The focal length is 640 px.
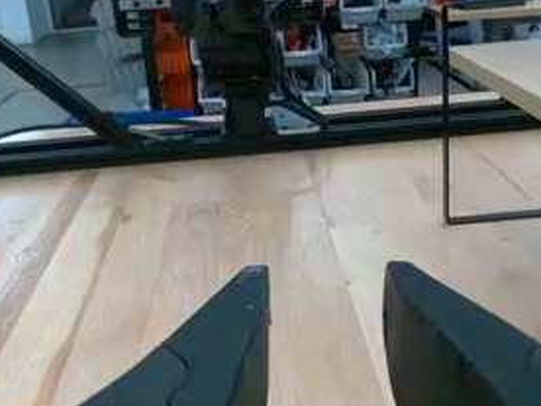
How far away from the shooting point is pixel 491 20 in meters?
2.329

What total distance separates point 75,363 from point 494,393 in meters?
0.395

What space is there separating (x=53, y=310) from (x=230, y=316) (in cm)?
43.6

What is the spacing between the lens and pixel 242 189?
68.4 cm

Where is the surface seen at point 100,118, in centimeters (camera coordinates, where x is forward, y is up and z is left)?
(78.3, 10.4, 20.9)

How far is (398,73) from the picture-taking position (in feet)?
7.331

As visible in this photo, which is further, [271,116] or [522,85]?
[271,116]

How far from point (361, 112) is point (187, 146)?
232mm

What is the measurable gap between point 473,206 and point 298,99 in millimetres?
279

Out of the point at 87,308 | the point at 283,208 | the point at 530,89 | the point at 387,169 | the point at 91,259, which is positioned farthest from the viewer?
the point at 387,169

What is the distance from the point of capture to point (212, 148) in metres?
0.782

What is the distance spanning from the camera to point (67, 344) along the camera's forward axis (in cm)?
44.4

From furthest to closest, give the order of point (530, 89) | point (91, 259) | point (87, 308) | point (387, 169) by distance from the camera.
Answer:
point (387, 169) > point (91, 259) > point (87, 308) > point (530, 89)

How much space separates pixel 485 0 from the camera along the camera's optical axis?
234.6 centimetres

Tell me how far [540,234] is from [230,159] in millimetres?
367

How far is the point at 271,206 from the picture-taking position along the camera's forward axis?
0.635 m

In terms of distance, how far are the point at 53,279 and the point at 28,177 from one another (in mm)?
280

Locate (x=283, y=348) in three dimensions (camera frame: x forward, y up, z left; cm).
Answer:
(42.3, -9.4, -0.8)

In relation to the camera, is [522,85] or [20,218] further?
[20,218]

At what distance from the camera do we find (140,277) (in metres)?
0.522

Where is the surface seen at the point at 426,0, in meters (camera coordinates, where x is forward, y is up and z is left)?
(2.208, 0.700, -0.539)

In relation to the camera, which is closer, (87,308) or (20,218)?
(87,308)

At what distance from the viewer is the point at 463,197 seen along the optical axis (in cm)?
62.9
